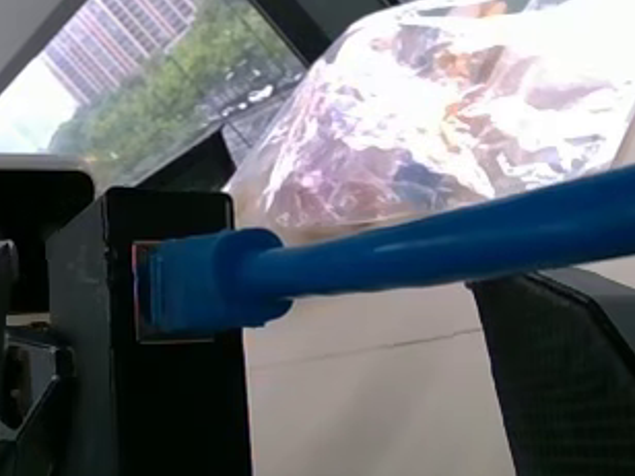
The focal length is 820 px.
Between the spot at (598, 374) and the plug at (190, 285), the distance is 4.4 cm.
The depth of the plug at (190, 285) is 9.5 cm.
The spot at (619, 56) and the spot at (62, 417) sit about 37.2 cm from each other.
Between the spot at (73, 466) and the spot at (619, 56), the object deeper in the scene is the spot at (619, 56).
